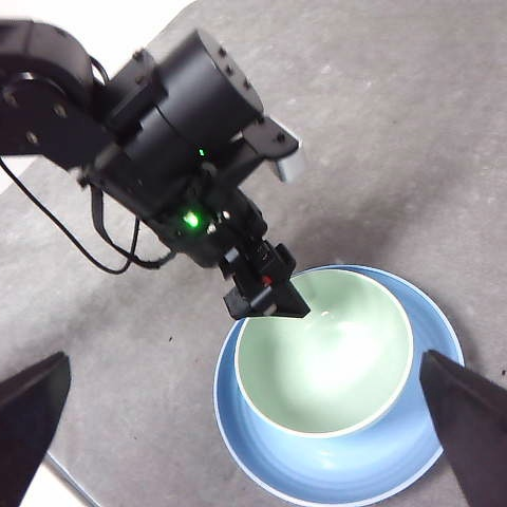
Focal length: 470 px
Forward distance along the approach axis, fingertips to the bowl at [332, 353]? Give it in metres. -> 0.240m
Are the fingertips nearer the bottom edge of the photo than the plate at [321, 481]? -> no
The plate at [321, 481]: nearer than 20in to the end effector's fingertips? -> yes
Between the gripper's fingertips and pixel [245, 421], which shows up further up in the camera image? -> the gripper's fingertips
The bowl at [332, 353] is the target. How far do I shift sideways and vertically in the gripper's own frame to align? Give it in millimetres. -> 73mm right; 154mm down
